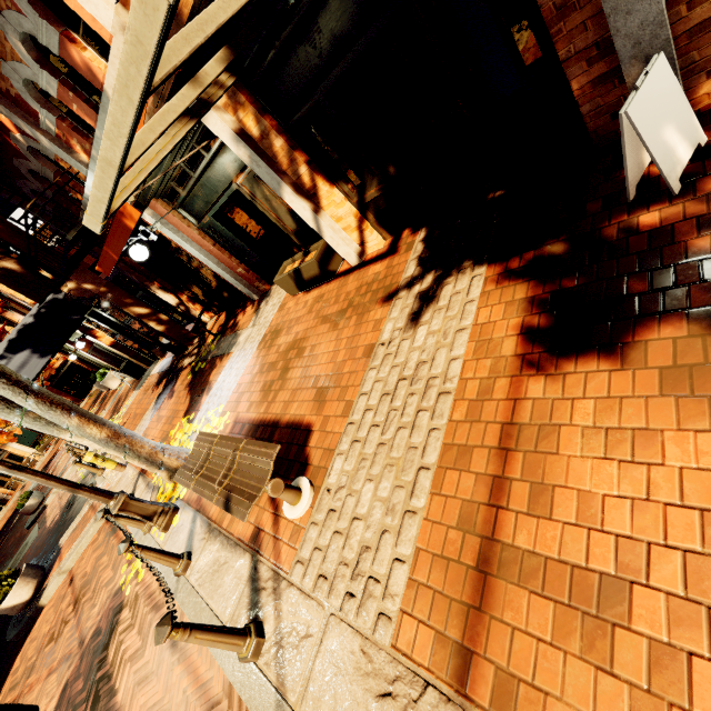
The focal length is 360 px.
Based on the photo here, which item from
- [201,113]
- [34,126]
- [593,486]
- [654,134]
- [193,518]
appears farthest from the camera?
[34,126]

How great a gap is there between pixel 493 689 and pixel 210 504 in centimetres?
426

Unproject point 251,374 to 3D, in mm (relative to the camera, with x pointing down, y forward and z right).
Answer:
(366, 6695, -1956)

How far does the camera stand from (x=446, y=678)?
201cm

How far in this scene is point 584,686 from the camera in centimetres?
162

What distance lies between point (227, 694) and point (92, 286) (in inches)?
439

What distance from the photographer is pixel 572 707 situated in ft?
5.31

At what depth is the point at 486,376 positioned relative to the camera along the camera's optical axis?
294cm

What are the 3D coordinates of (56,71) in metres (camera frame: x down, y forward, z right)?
(-4.53, 5.68, -4.78)

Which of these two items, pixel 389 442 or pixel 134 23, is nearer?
pixel 134 23

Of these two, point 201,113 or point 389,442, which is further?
point 201,113

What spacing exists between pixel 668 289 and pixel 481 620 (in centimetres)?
237

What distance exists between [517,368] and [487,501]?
1.03m

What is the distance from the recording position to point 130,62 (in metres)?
1.55

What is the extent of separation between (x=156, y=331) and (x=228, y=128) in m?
9.00

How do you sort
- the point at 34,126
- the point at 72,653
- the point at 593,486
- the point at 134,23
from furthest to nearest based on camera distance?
the point at 34,126 → the point at 72,653 → the point at 593,486 → the point at 134,23

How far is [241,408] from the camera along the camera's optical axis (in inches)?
242

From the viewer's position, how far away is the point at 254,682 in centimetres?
284

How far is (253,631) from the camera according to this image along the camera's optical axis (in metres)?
3.02

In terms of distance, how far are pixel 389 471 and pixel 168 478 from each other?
506cm

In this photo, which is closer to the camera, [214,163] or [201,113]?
[201,113]

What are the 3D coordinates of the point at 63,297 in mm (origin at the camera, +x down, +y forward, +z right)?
(-1884, 11484, -9421)

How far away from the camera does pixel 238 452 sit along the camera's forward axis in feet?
13.1
